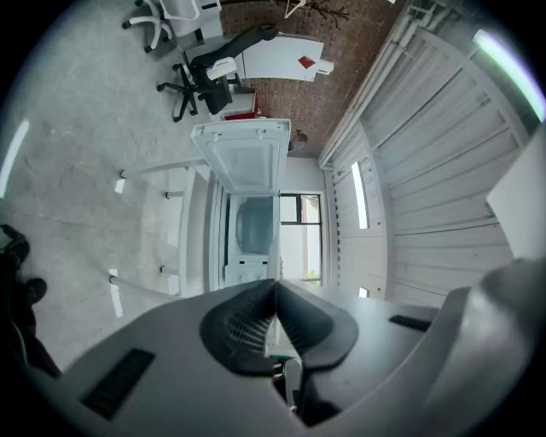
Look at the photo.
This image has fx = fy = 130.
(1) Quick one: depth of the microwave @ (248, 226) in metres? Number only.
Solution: 0.54
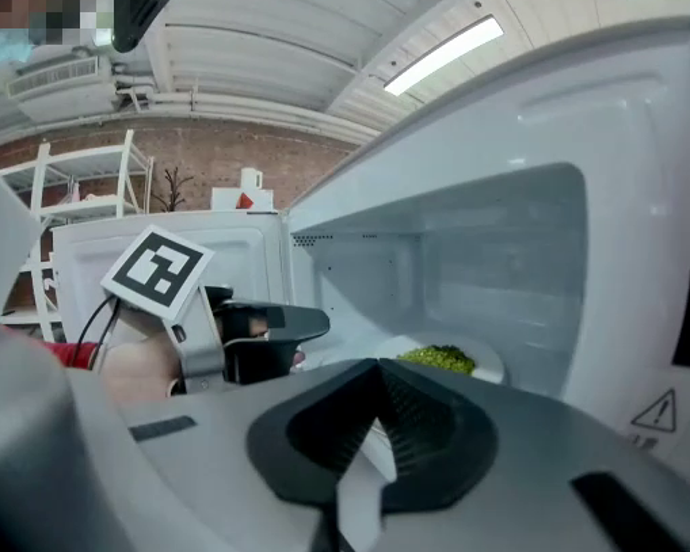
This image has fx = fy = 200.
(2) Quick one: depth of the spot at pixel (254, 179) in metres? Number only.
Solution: 1.66
